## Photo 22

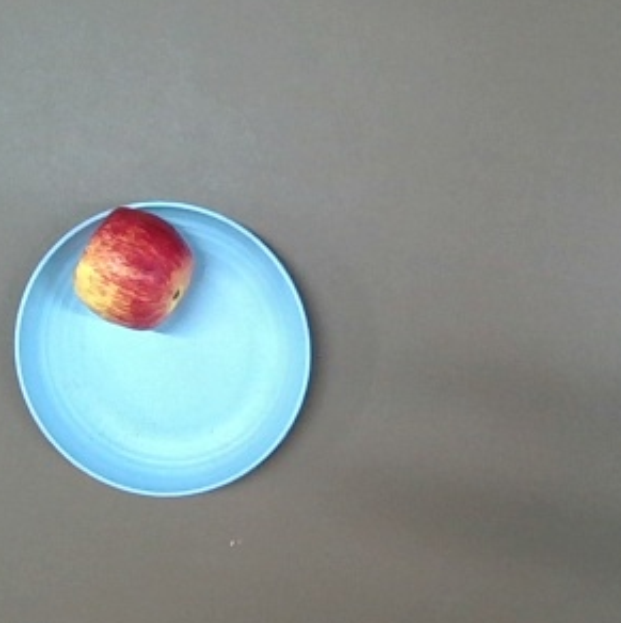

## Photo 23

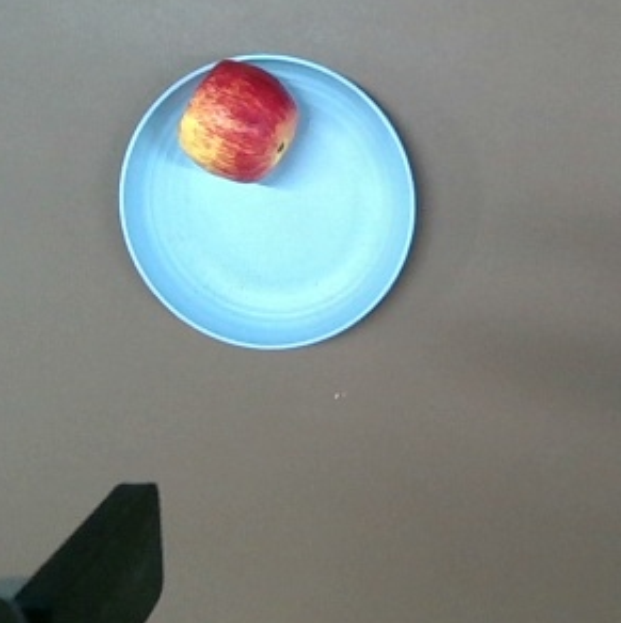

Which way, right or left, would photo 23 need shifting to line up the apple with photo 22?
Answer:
left
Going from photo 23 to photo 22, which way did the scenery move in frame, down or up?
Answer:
down
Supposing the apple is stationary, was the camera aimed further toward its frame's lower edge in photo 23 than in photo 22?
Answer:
yes
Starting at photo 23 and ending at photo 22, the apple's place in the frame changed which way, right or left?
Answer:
left
